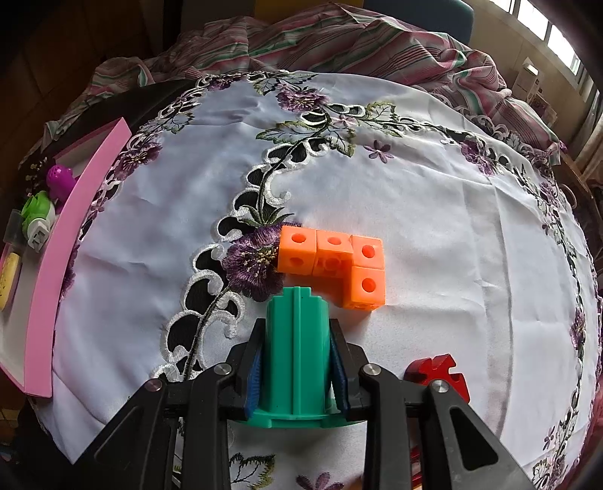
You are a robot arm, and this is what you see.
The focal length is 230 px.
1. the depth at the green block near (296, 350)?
88 mm
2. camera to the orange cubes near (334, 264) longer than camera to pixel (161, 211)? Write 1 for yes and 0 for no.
0
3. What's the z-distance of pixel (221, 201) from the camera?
162 mm
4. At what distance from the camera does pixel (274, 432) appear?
100 mm
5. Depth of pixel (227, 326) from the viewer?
125 mm
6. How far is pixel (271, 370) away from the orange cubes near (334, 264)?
67 mm
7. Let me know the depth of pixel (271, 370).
87 mm
